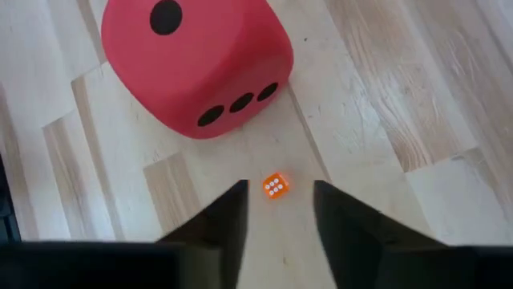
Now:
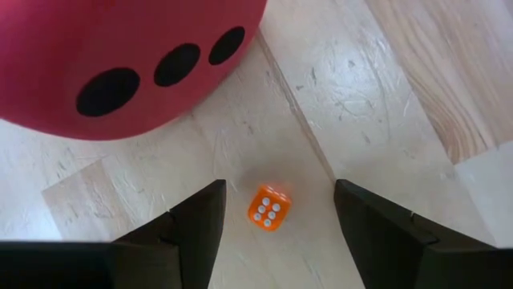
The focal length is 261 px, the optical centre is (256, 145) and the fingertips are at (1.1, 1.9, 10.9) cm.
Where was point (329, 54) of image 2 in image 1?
[330, 97]
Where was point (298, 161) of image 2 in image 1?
[304, 161]
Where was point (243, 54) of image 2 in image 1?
[277, 94]
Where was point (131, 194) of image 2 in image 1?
[197, 175]
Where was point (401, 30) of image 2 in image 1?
[376, 85]
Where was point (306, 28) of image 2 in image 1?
[317, 80]
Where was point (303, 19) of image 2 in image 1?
[315, 75]
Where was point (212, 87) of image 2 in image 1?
[256, 112]
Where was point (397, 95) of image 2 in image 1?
[371, 126]
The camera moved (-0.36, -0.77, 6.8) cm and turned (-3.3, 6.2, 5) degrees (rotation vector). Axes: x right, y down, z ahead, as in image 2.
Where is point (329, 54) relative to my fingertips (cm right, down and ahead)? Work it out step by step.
Match in image 1: (330, 97)
Lens distortion: small
With the camera's turn undone = (330, 97) rotated by (3.3, -6.2, -5) degrees = (296, 78)
Disparity in x = 296 - 329 = -33 px
Pixels from centre = 296 - 256 = 40 px
Depth = (focal length * move right - pixels from centre * move ahead) / disparity = (261 * (-0.36) - 40 * 6.8) / (-33) = (-93.96 - 272) / (-33) = -365.96 / (-33) = 11.1 cm
Right of the camera = (x - centre x) * depth / focal length = (329 - 256) * 11.1 / 261 = 3.1 cm
Down from the camera = (y - centre y) * depth / focal length = (54 - 145) * 11.1 / 261 = -3.9 cm
Offset = (right, down, depth) - fingertips = (3.1, -3.9, 11.1) - (1.1, 1.9, 10.9) = (2.0, -5.8, 0.2) cm
Between the fingers? no
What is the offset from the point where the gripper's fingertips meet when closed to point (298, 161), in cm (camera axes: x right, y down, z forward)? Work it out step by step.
Match in image 1: (304, 161)
Lens distortion: small
With the camera's turn undone = (304, 161) rotated by (3.3, -6.2, -5) degrees = (276, 143)
Disparity in x = 276 - 298 = -22 px
Pixels from centre = 276 - 256 = 20 px
Depth = (focal length * move right - pixels from centre * move ahead) / disparity = (261 * (-0.36) - 20 * 6.8) / (-22) = (-93.96 - 136) / (-22) = -229.96 / (-22) = 10.5 cm
Right of the camera = (x - centre x) * depth / focal length = (298 - 256) * 10.5 / 261 = 1.7 cm
Down from the camera = (y - centre y) * depth / focal length = (161 - 145) * 10.5 / 261 = 0.6 cm
Offset = (right, down, depth) - fingertips = (1.7, 0.6, 10.5) - (1.1, 1.9, 10.9) = (0.6, -1.3, -0.4) cm
Between the fingers? maybe
